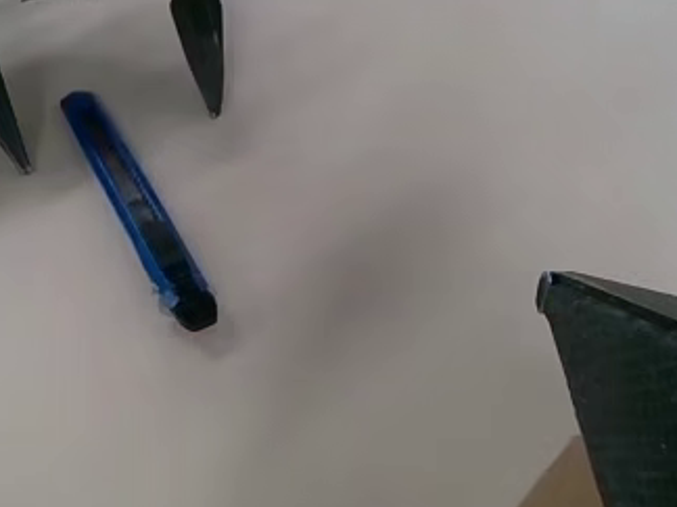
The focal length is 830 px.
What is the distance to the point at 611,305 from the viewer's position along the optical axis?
3.61 inches

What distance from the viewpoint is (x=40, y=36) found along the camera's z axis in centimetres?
32.6

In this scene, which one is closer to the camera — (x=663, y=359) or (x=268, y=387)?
(x=663, y=359)

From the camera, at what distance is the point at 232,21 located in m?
0.34

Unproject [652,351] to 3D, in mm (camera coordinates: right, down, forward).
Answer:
(29, 9, 83)

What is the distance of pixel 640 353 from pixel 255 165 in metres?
0.22

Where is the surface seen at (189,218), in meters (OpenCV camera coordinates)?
(-0.050, -0.012, 0.272)

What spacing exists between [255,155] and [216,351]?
0.276 ft

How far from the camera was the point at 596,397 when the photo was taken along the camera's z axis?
3.74 inches

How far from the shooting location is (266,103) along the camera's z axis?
311 millimetres

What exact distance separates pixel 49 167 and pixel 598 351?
0.23 metres

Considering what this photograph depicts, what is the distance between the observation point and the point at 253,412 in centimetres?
22.8

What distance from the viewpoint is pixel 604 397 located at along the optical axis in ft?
0.30

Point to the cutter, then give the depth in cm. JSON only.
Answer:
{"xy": [136, 211], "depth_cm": 26.2}

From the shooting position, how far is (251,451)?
0.724 feet

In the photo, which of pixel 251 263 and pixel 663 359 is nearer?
pixel 663 359

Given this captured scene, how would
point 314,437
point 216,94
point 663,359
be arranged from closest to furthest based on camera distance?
1. point 663,359
2. point 314,437
3. point 216,94

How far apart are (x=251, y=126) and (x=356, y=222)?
59 mm
